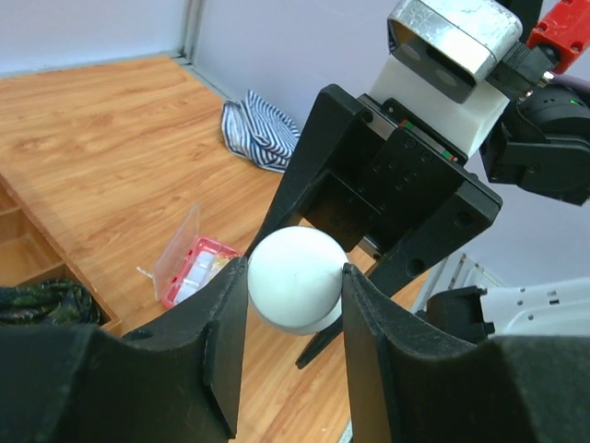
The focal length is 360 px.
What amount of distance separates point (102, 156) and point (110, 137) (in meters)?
0.05

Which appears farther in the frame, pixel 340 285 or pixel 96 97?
pixel 96 97

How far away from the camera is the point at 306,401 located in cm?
40.5

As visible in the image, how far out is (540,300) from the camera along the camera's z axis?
352 millimetres

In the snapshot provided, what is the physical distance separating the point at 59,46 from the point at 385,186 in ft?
2.30

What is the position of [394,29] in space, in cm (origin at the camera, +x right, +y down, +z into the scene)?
(3.6, -7.5, 13.6)

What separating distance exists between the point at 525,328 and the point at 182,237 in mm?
393

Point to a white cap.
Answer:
(293, 268)

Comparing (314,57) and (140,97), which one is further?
(314,57)

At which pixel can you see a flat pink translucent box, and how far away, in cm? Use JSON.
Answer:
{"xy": [189, 263], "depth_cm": 45.5}

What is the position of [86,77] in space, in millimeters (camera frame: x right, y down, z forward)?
(-379, -259, 629)

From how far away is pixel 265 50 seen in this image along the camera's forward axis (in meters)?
0.74

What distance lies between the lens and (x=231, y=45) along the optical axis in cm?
78.3

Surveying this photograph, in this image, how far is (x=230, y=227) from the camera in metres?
0.53

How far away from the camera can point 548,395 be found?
3.0 centimetres

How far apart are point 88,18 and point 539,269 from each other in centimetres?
92.8

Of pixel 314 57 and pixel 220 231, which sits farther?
pixel 314 57

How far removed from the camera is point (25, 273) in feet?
1.25

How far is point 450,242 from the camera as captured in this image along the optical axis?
0.17 metres
